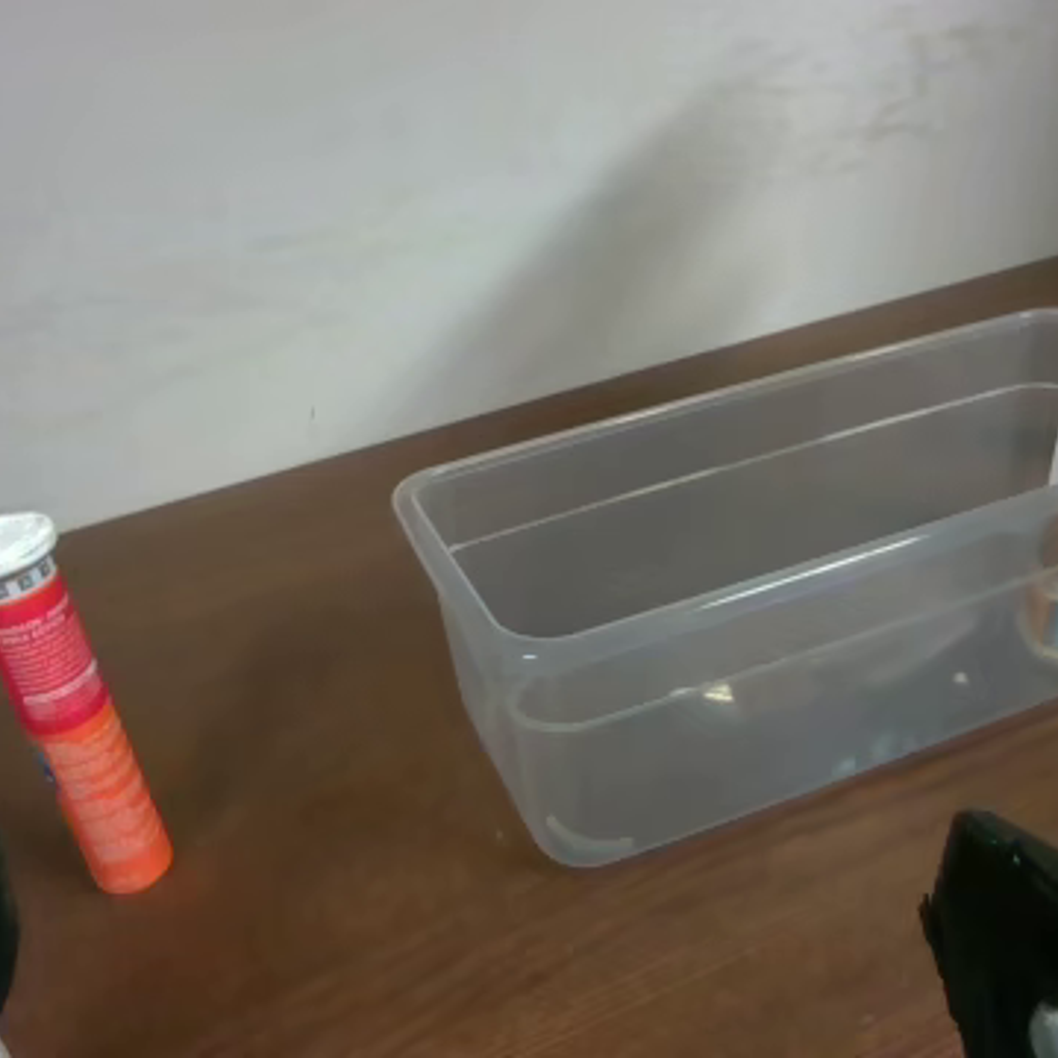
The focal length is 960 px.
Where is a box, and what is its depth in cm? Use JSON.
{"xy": [665, 615], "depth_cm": 26.8}
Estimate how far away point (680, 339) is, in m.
0.736
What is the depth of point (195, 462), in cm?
63.5
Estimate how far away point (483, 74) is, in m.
0.601
